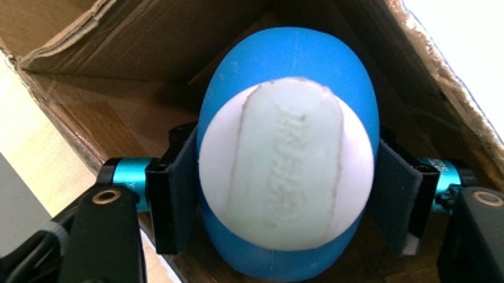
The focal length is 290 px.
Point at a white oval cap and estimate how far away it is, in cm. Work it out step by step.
Location: (286, 157)
Endpoints: (227, 101), (345, 229)
Size in the image = √((345 - 227)² + (229 - 101)²) = 174 px
Actual size ≈ 4.2 cm
Distance = focal length · actual size / size in the image = 290 · 4.2 / 174 = 7.0 cm
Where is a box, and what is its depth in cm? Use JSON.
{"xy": [116, 45], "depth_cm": 9.7}
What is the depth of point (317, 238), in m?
0.07
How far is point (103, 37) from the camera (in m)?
0.09
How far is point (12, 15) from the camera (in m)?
0.09
